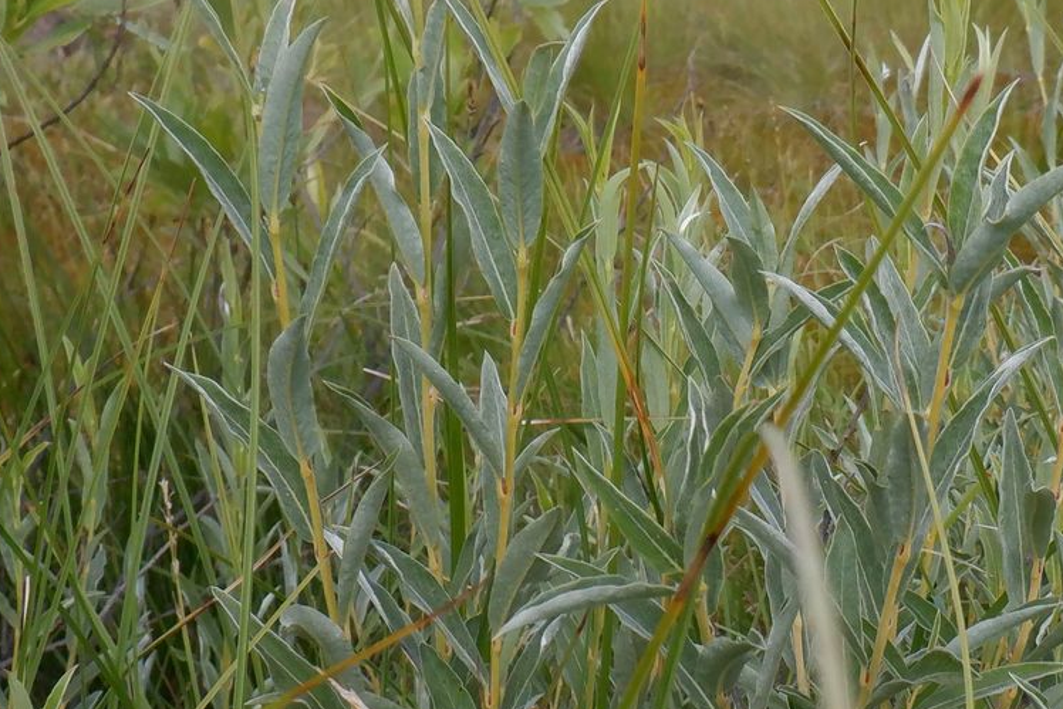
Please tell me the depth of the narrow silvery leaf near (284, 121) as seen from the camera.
775 mm
